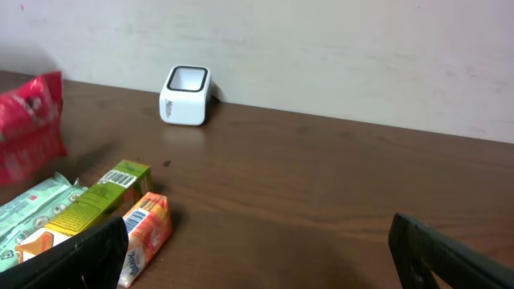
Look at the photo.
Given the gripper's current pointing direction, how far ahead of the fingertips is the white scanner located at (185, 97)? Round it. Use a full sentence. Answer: Along the gripper's pointing direction, the white scanner located at (185, 97) lies ahead of the fingertips by 40 cm.
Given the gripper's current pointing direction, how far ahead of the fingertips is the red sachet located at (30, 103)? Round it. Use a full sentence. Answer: Along the gripper's pointing direction, the red sachet located at (30, 103) lies ahead of the fingertips by 20 cm.
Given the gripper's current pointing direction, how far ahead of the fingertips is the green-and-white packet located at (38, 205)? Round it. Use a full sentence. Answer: Along the gripper's pointing direction, the green-and-white packet located at (38, 205) lies ahead of the fingertips by 14 cm.
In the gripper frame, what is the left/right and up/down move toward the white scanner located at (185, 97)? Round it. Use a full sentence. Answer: The in-plane displacement from the gripper axis to the white scanner located at (185, 97) amounts to 13 cm left and 5 cm down.
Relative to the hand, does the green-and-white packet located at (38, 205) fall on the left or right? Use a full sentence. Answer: With the gripper as reference, the green-and-white packet located at (38, 205) sits to the left.
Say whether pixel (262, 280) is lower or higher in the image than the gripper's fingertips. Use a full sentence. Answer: Pixel (262, 280) is lower in the image.
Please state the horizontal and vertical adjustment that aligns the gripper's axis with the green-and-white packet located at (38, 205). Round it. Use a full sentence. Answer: The sideways and vertical offset from the gripper's axis to the green-and-white packet located at (38, 205) is 22 cm left and 10 cm down.
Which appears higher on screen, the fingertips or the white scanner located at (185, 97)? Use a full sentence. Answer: The white scanner located at (185, 97) is higher in the frame.
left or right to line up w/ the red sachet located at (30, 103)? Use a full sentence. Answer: To bring the tool in line with the red sachet located at (30, 103), nudge it left.
